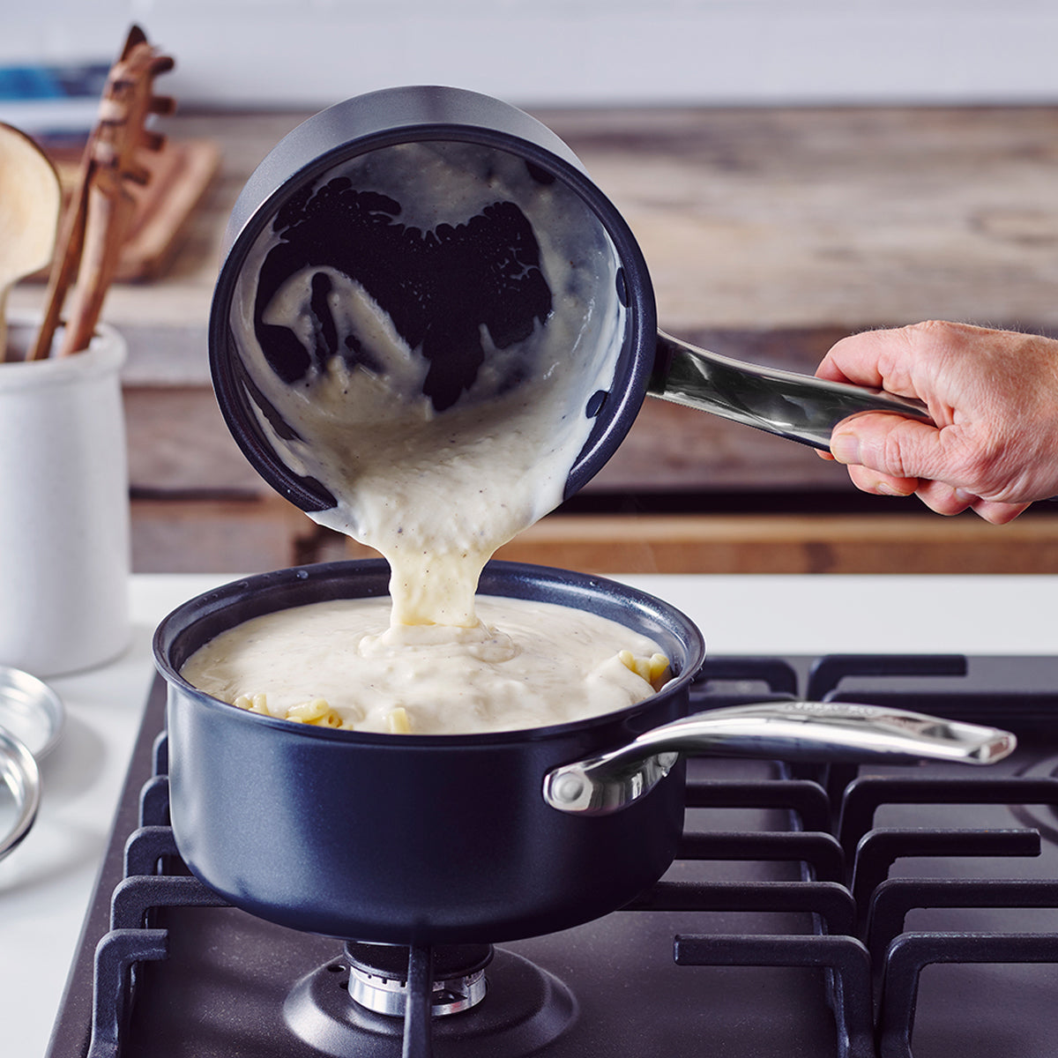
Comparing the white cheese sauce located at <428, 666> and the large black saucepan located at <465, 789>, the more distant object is the white cheese sauce.
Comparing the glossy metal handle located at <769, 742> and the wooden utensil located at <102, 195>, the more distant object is the wooden utensil.
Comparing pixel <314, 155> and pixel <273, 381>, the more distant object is pixel <273, 381>.
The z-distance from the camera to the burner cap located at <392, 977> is 78cm.
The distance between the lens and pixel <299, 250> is 85cm.
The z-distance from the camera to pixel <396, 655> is 86cm.
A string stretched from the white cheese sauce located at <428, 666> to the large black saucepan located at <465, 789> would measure 13cm.
